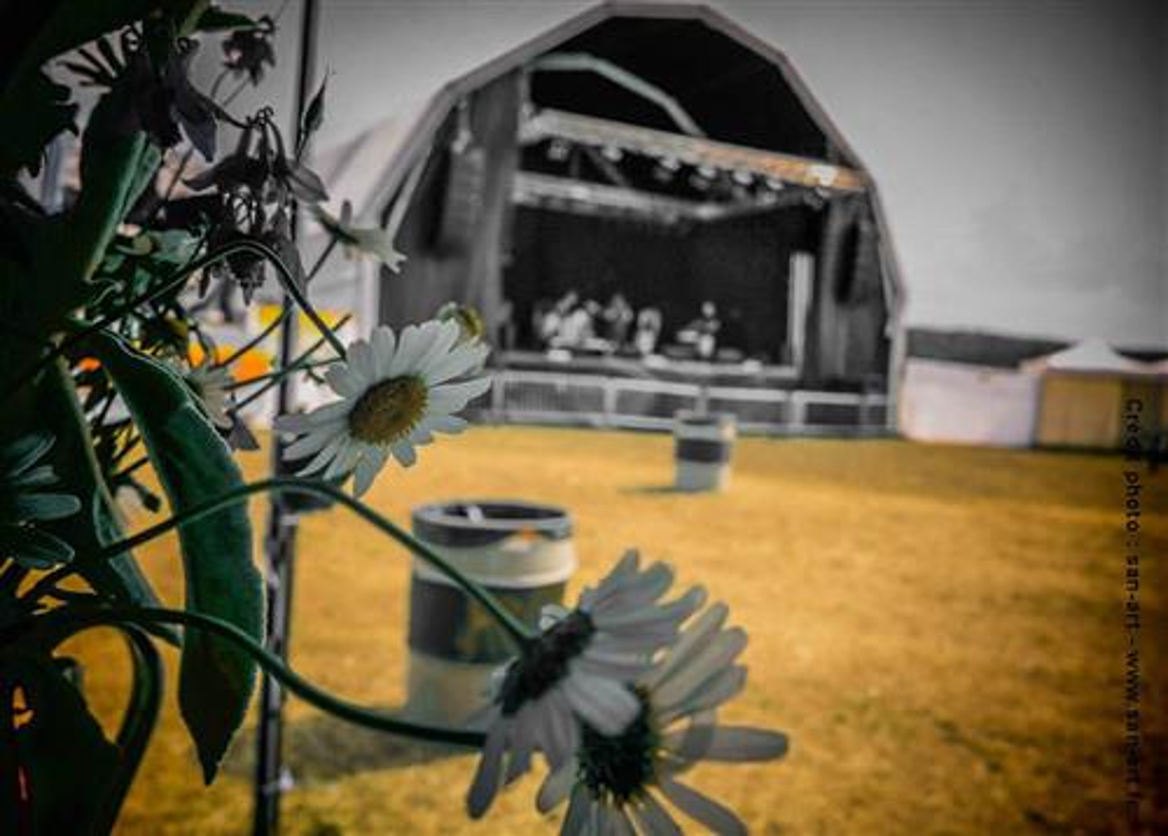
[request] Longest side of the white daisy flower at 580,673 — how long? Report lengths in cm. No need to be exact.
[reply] I make the white daisy flower at 580,673 about 6cm.
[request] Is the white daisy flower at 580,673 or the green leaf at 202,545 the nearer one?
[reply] I'd say the white daisy flower.
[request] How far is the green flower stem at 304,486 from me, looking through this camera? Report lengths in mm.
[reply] Looks like 240mm.
